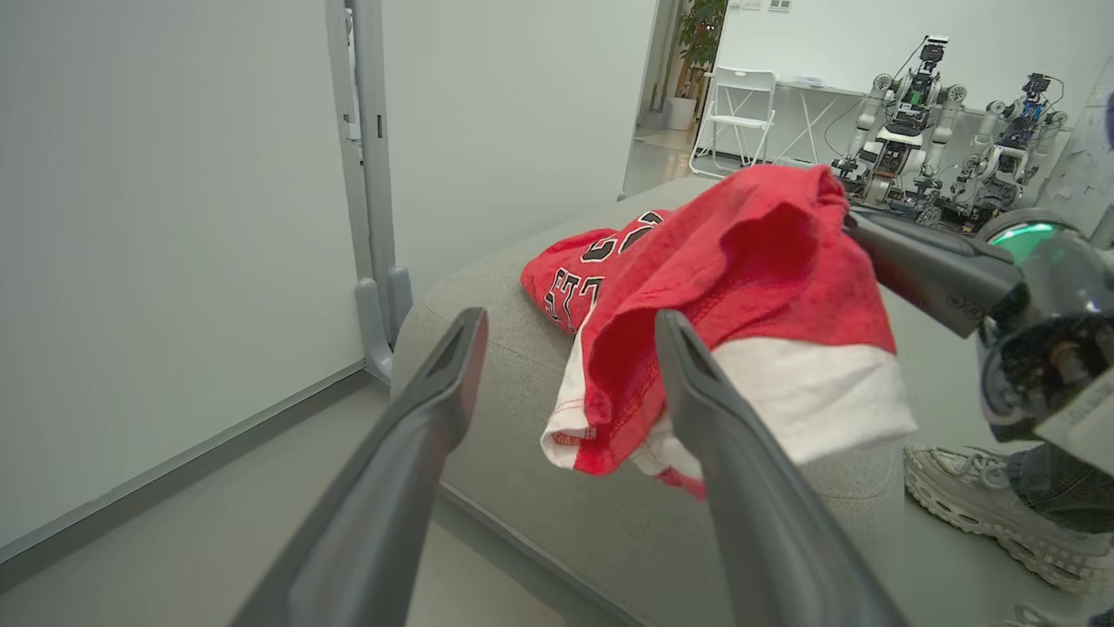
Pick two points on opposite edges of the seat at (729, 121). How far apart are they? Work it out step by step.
Real size ≈ 53.5 cm
Edges: (704, 116), (769, 129)
Size in the image = √((769 − 704)² + (129 − 116)²) = 66 px
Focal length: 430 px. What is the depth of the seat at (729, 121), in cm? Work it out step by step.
Distance from the camera = focal length × real size / size in the image = 430 × 53.5 / 66 = 348.6 cm
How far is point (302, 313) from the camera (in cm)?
66.3
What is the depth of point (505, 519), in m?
0.492
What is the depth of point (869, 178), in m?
2.391
